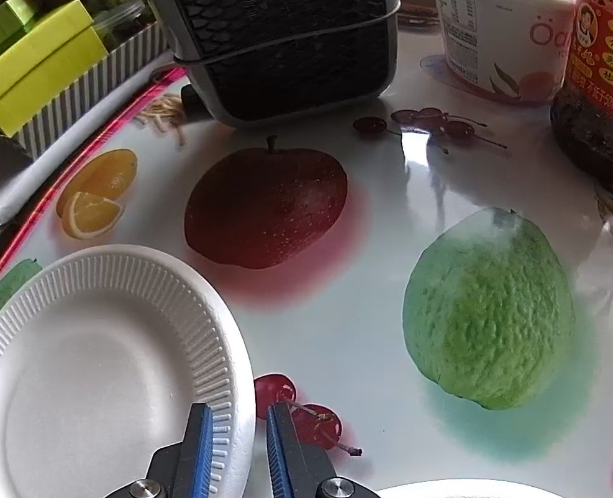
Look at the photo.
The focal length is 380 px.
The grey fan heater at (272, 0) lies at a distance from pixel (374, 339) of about 15.2 centimetres.
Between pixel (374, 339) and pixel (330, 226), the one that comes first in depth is pixel (374, 339).
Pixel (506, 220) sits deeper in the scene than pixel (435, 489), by 6.6 centimetres.
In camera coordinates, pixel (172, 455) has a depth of 8.1 centimetres.
